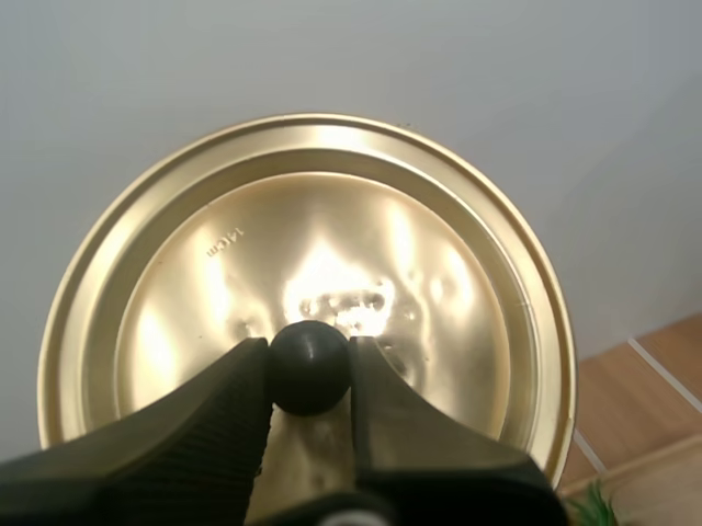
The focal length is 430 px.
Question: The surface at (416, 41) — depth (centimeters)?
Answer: 26.9

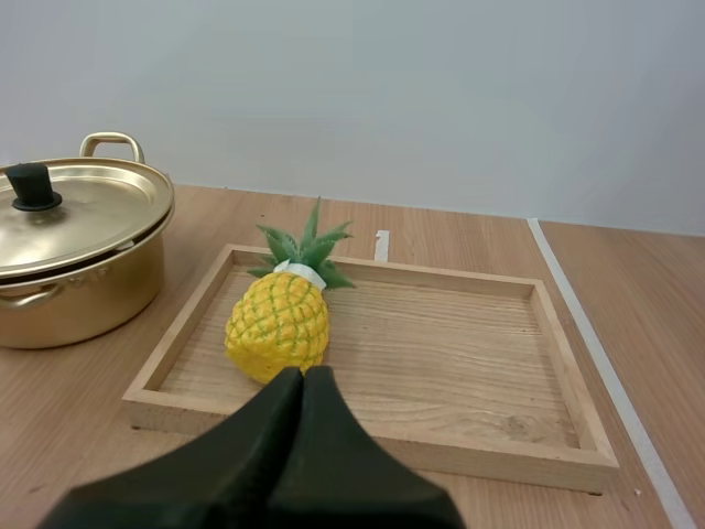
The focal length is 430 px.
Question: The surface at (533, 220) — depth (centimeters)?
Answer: 48.1

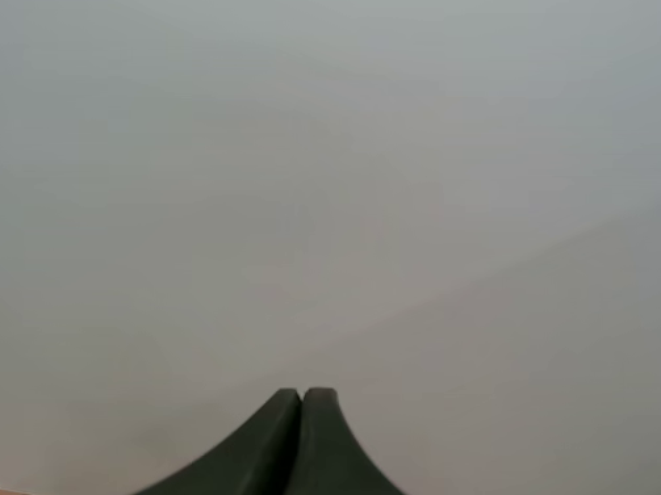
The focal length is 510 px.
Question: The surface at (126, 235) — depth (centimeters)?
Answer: 40.4

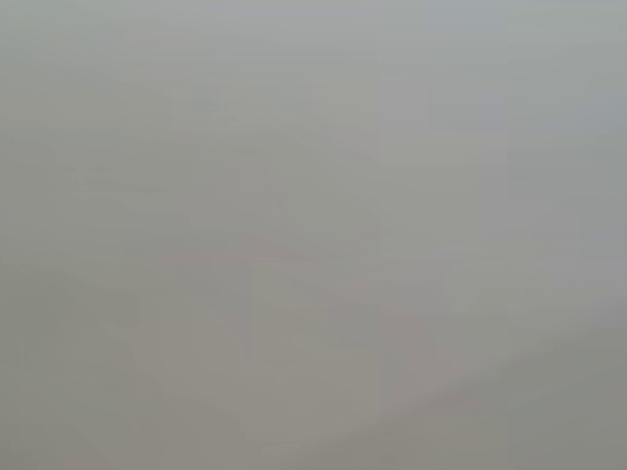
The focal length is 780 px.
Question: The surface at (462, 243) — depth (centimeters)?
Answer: 35.2

